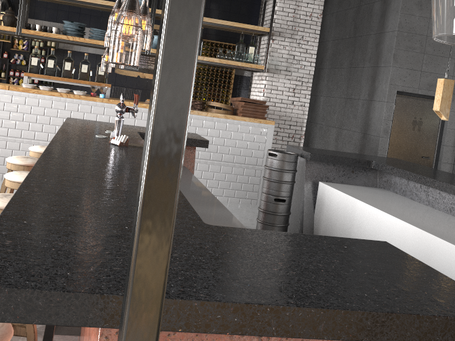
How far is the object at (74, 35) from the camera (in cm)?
921.0
